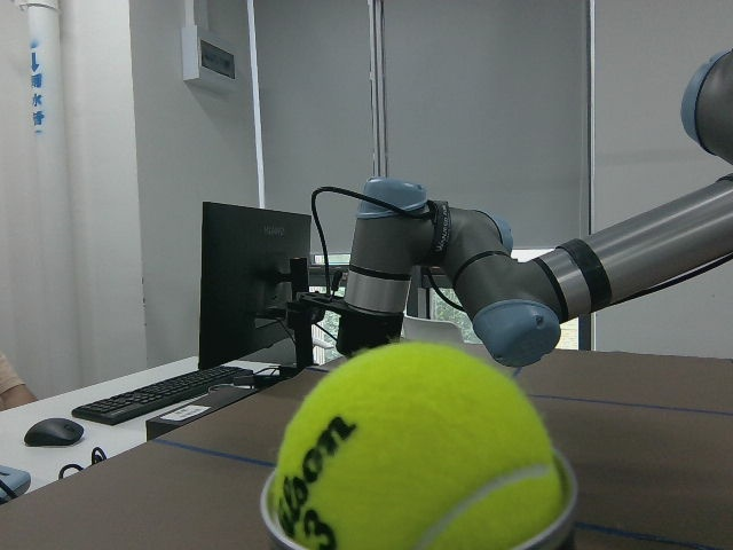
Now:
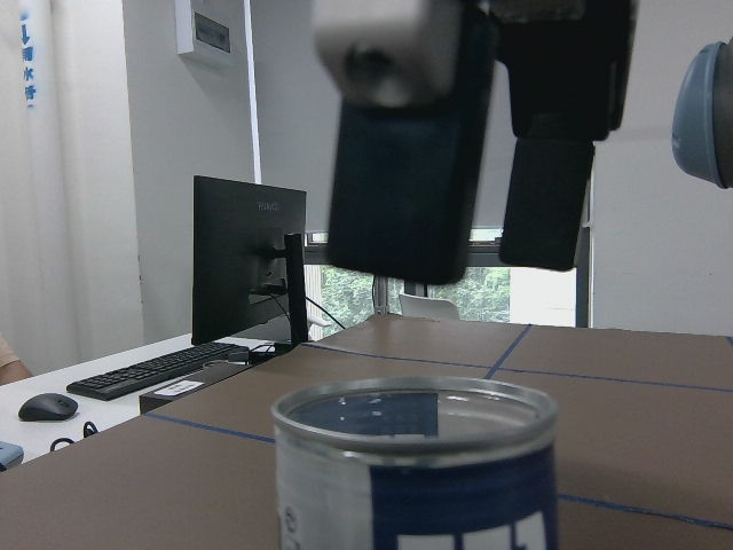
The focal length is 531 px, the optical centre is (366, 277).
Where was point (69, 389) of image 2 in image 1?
[74, 413]
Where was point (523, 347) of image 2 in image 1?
[525, 371]
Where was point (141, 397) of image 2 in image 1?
[148, 422]
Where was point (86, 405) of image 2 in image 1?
[92, 429]
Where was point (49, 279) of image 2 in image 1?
[54, 301]
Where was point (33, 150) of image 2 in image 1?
[41, 174]
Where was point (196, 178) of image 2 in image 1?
[205, 204]
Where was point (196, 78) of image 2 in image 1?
[201, 104]
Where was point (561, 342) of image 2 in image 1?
[563, 365]
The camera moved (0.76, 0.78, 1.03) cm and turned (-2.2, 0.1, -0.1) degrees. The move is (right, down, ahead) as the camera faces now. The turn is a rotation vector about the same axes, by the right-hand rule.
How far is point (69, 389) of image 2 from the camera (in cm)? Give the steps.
Same point in image 1: (74, 413)
Lens distortion: small
Without the rotation = (74, 413) rotated by (2.2, -0.1, 0.1) degrees = (75, 391)
Disparity in x = 75 - 69 = 6 px, too small to triangulate
Estimated depth ~ 115.0 cm
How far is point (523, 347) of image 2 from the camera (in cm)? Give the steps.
Same point in image 1: (525, 371)
Lens distortion: small
Without the rotation = (525, 371) rotated by (2.2, -0.1, 0.1) degrees = (523, 350)
Disparity in y = 350 - 347 = 3 px, too small to triangulate
Estimated depth ~ 105.0 cm
